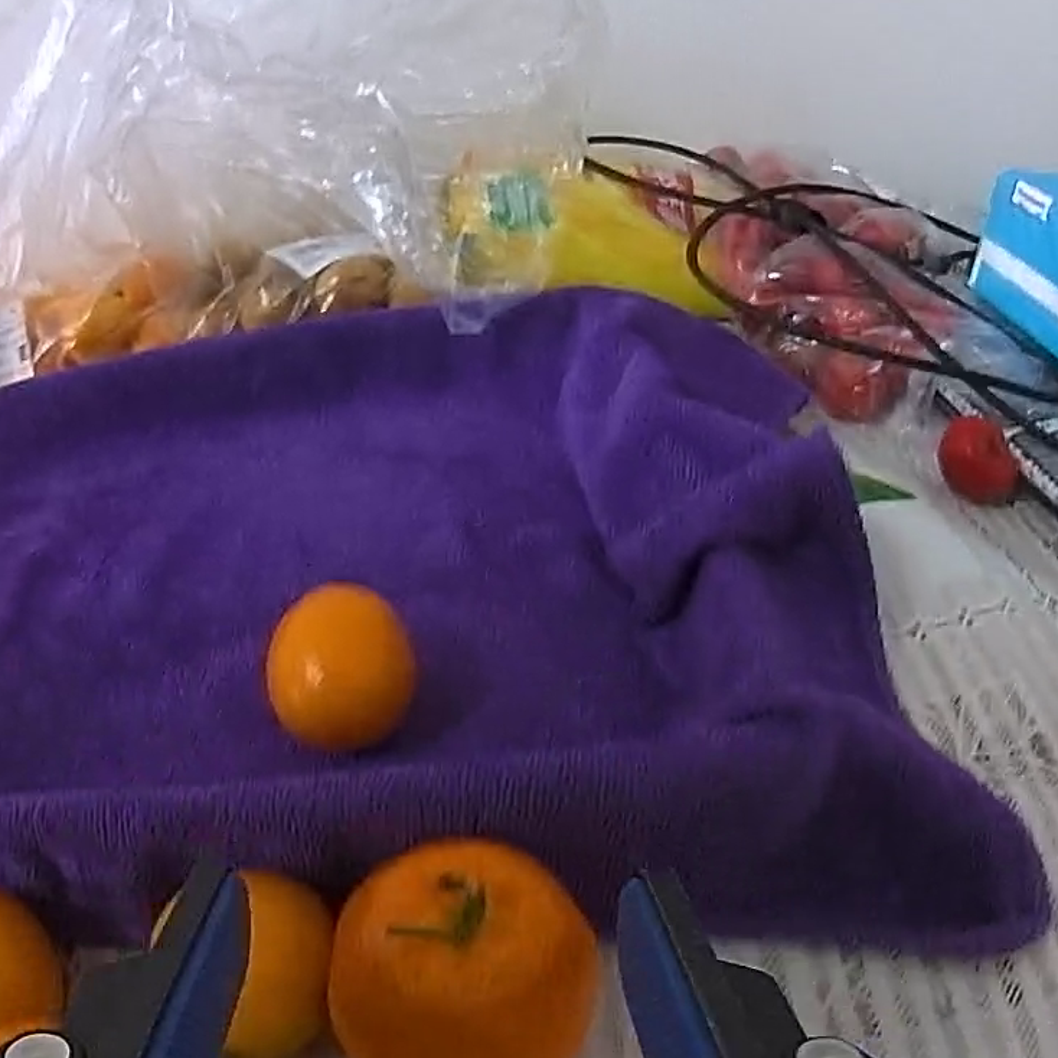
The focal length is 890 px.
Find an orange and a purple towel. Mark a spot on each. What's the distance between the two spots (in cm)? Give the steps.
Orange: pixel (469, 965), depth ~ 12.0 cm
Purple towel: pixel (36, 594), depth ~ 25.0 cm
Gap in the image plane ~ 14.0 cm
Depth gap = 25.0 - 12.0 = 13.0 cm
Straight-line distance = sqrt(gap in the image plane**2 + depth gap**2) = sqrt(14.0**2 + 13.0**2) = 19.1 cm
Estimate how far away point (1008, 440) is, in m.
0.234
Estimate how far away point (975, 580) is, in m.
0.205
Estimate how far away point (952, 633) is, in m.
0.195
